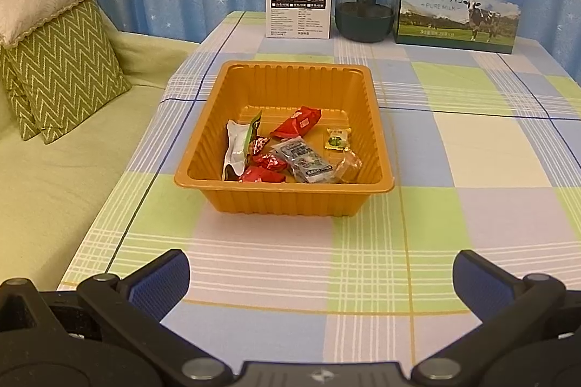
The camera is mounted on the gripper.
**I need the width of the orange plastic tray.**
21.4cm

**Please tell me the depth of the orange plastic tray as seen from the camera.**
59.1cm

